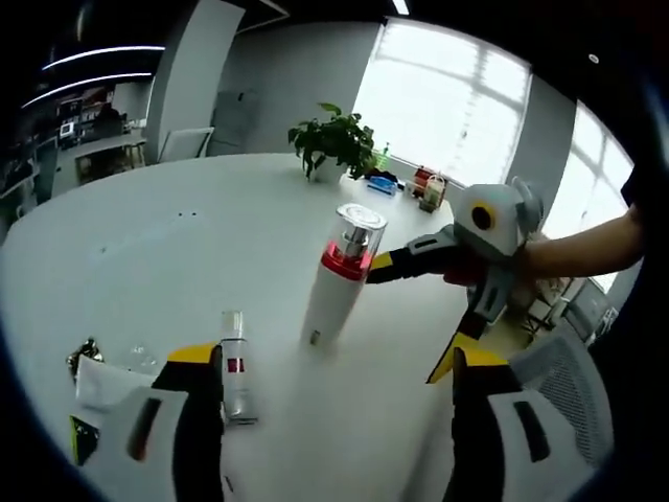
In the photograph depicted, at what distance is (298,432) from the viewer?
0.491 ft

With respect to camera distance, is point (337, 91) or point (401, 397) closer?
point (401, 397)

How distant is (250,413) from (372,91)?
2.647 m

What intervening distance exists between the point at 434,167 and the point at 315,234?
6.754 feet

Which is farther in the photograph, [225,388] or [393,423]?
[393,423]

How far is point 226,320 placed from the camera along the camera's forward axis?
20.9cm

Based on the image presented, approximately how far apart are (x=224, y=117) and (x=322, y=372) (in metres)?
3.700

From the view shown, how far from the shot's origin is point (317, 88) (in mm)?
2082

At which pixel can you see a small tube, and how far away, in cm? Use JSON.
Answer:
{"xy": [236, 368], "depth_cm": 16.3}

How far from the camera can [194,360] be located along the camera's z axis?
0.073 meters

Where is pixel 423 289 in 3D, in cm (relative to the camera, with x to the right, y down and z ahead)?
(16.9, 7.6, 41.2)

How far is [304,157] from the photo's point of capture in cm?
81.2

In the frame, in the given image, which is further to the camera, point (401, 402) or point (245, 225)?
point (245, 225)

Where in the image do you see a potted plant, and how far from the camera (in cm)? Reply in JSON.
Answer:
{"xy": [337, 141], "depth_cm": 76.5}

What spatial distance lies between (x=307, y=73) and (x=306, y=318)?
289.6 centimetres

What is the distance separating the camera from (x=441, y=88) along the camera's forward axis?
5.442ft

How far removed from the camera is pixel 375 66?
1799 mm

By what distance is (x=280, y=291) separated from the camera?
30.7cm

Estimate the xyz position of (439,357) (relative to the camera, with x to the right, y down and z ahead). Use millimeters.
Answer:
(146, 154, 270)
